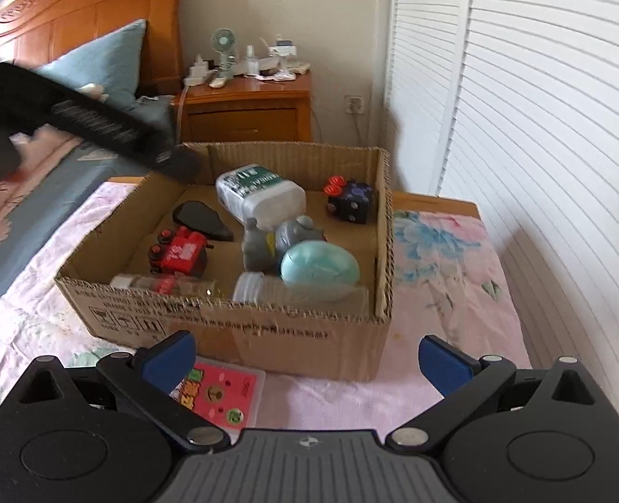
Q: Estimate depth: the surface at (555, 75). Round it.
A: It's about 32 centimetres away.
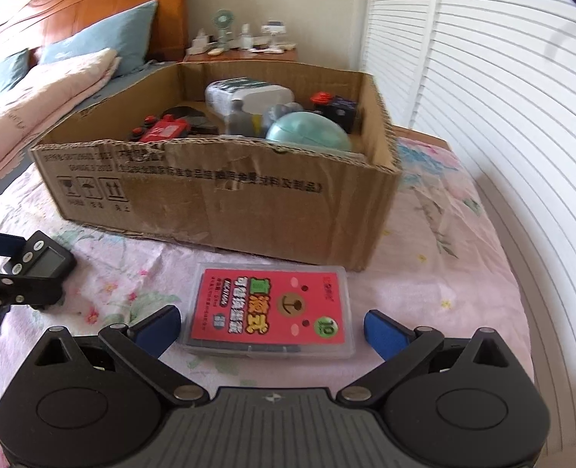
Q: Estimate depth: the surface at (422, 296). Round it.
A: It's about 16 centimetres away.
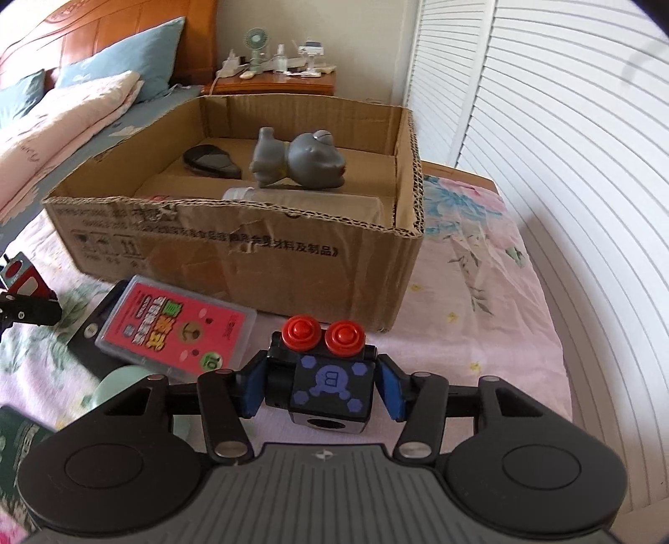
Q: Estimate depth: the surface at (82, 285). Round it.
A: It's about 19 centimetres away.
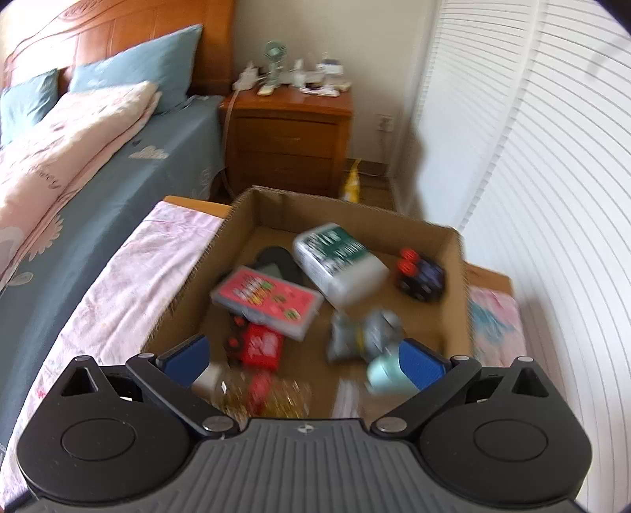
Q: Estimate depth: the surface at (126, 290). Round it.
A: It's about 31 centimetres away.
